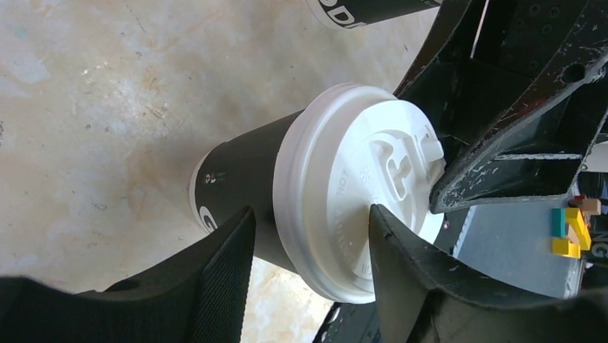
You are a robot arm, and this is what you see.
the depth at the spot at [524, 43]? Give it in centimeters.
18.6 centimeters.
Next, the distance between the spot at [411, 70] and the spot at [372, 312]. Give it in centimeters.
21.7 centimeters.
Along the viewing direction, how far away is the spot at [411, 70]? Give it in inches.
8.1 inches.
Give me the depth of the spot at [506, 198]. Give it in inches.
7.0 inches.
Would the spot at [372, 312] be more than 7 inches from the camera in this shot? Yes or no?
Yes.
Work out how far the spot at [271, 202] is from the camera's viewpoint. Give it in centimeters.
14.3 centimeters.
